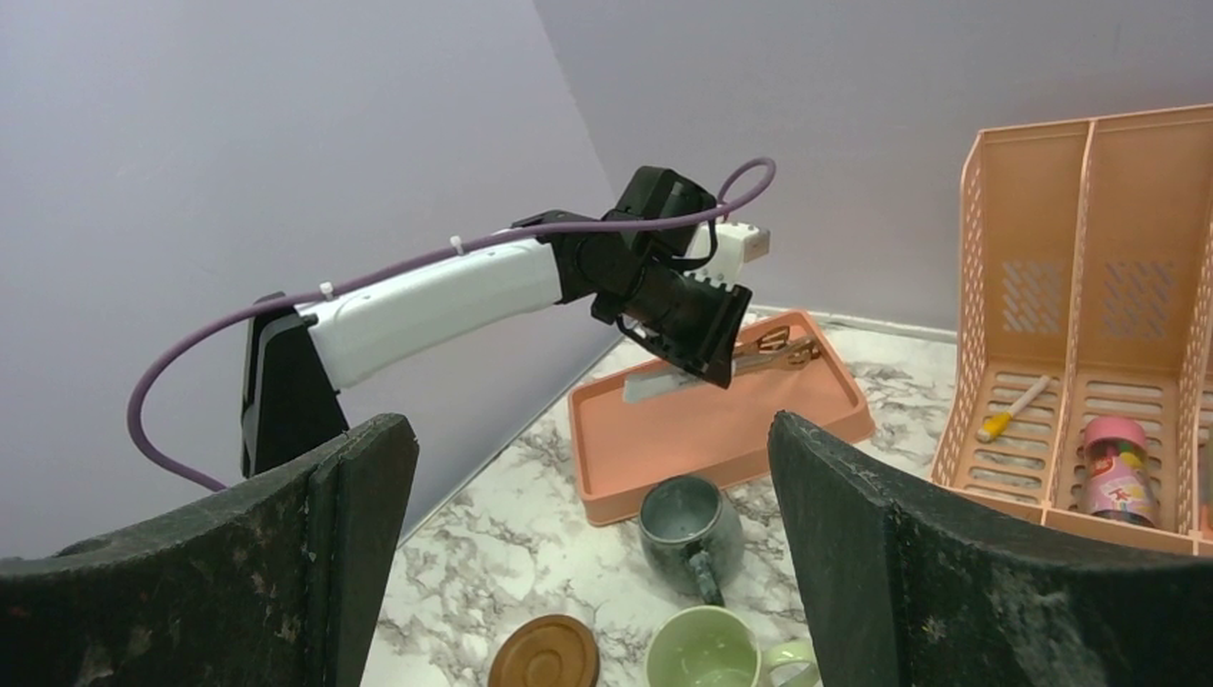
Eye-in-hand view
Prompt: Which would the camera see as farther away: the orange tray near <693, 430> or the grey-blue mug?
[A] the grey-blue mug [B] the orange tray
Response: [B] the orange tray

Prompt: Estimate the distance between the camera and the pink bottle.
[A] 786 mm [B] 2144 mm [C] 1298 mm [D] 476 mm
Response: [D] 476 mm

Prompt: Give me the direct distance from the orange tray near <693, 430> to the pink bottle near <1117, 494>.
[A] 204 mm [B] 406 mm
Response: [B] 406 mm

Prompt: Wider than 230 mm? I mean the grey-blue mug.
[A] Yes [B] No
Response: [B] No

